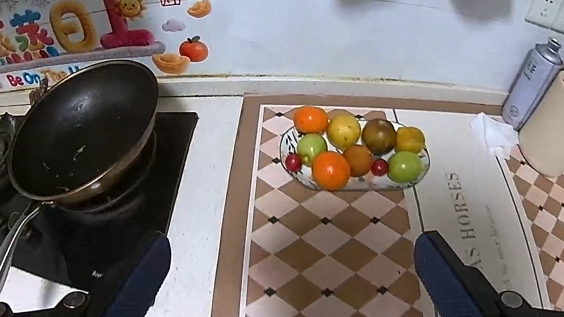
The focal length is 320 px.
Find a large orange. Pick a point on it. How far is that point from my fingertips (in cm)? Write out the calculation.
Where the fingertips would meet: at (289, 224), depth: about 13.1 cm
Large orange: at (329, 168), depth: about 47.1 cm
Ahead = object depth - fingertip depth = 47.1 - 13.1 = 34.0 cm
Right of the fingertips: about 6.0 cm
Down from the fingertips: about 0.4 cm
Straight-line distance = sqrt(ahead^2 + right^2 + down^2) = sqrt(34.0^2 + 6.0^2 + 0.4^2) = 34.5 cm
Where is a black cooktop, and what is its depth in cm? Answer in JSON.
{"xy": [66, 247], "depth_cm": 42.6}
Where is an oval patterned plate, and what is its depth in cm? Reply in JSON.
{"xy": [370, 182], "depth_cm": 52.6}
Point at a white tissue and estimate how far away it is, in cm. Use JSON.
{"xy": [498, 138], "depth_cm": 59.7}
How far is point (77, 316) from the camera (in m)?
0.062
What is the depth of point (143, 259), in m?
0.093
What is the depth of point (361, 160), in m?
0.501
